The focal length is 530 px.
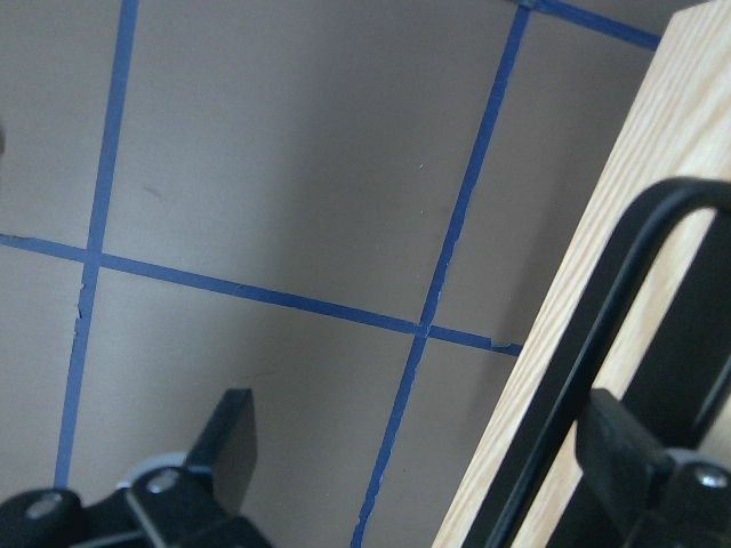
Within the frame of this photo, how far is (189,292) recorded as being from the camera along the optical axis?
0.38 meters

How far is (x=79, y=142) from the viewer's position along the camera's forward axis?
0.35 meters

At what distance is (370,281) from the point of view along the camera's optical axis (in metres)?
0.39

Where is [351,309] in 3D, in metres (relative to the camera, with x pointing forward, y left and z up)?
(0.391, 0.017, -0.028)

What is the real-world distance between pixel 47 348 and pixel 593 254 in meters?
0.37

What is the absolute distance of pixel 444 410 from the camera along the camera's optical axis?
1.380 ft

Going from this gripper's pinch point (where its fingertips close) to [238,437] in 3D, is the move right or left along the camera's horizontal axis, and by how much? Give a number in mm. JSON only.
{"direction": "left", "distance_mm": 44}

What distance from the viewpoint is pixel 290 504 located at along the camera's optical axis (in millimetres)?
432

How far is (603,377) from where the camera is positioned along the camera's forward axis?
7.19 inches

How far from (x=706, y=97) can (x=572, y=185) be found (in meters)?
0.17

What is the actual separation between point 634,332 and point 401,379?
0.25 m

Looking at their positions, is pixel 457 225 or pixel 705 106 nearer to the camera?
pixel 705 106

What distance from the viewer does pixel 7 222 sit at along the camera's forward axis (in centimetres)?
35.5

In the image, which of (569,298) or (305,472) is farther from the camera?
(305,472)

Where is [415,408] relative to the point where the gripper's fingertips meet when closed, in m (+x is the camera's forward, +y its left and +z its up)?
(0.259, -0.020, -0.068)

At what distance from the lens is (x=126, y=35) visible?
0.33 metres

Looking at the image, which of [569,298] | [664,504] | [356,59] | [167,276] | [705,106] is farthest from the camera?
[167,276]

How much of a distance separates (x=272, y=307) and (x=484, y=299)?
0.16 metres

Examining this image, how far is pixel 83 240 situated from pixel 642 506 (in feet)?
1.20

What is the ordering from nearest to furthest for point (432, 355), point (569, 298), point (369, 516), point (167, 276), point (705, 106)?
point (705, 106) < point (569, 298) < point (167, 276) < point (432, 355) < point (369, 516)

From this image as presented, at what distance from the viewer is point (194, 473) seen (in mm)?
106

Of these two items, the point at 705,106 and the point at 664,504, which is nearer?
the point at 664,504

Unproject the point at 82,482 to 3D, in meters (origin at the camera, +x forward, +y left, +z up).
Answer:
(0.411, 0.226, -0.163)

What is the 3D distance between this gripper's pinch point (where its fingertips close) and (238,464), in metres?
0.06

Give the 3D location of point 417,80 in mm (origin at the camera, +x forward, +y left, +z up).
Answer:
(354, -28, 127)

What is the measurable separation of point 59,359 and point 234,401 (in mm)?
316

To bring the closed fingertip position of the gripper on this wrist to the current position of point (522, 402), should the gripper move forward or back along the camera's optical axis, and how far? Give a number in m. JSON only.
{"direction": "forward", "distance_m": 0.106}
